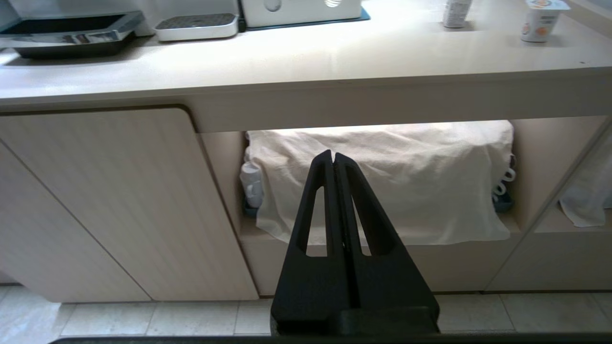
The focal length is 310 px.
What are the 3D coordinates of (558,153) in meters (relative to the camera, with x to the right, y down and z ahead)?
(0.598, -0.050, 0.729)

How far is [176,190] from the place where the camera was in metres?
0.733

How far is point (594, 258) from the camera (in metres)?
0.967

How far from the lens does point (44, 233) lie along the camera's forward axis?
890 mm

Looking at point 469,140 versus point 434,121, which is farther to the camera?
point 469,140

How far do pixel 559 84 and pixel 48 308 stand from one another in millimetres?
1768

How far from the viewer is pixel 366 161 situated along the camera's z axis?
0.863 metres

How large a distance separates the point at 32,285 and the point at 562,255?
5.942 feet

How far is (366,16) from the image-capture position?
76.4 centimetres

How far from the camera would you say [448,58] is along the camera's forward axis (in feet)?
1.893

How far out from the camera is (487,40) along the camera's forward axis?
623 millimetres

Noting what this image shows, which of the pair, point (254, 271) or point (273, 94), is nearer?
point (273, 94)

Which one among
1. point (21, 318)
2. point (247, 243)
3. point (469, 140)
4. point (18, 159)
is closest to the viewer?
point (18, 159)

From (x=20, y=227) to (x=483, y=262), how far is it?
138.8 centimetres

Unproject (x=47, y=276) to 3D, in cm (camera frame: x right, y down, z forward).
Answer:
(-90.5, 35.5, 107.4)

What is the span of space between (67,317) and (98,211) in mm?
719

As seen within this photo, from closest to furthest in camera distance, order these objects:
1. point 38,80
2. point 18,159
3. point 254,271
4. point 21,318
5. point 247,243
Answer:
point 38,80 < point 18,159 < point 247,243 < point 254,271 < point 21,318

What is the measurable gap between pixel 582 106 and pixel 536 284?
795mm

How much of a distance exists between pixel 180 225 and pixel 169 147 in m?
0.283

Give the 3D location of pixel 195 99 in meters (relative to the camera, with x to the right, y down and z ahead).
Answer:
(-0.204, -0.140, 0.570)

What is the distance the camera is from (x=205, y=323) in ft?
3.772

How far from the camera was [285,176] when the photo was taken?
2.869ft

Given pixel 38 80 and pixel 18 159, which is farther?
pixel 18 159
